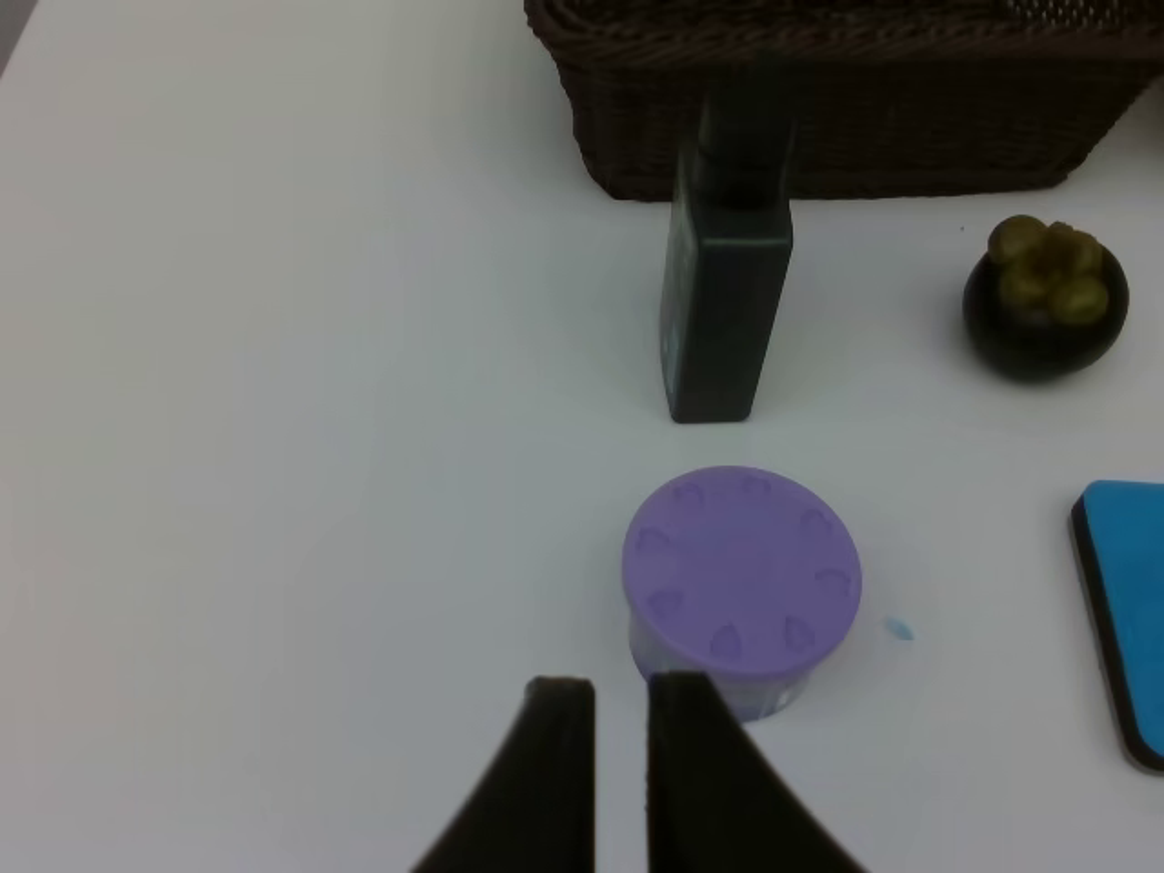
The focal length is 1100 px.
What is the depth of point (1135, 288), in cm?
50.1
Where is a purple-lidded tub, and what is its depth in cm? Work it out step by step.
Position in the image: (741, 568)
Edges: (627, 537), (844, 635)
Apparent size = sqrt((844 - 627)**2 + (635 - 537)**2) = 238 px
Actual size ~ 7.4 cm
Depth = focal length * actual size / apparent size = 1100 * 7.4 / 238 = 34.2 cm
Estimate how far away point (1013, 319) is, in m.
0.437
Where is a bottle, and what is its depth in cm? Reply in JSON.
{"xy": [730, 246], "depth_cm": 36.8}
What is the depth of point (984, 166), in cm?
51.1
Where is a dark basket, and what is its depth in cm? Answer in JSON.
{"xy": [923, 95], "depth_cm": 46.4}
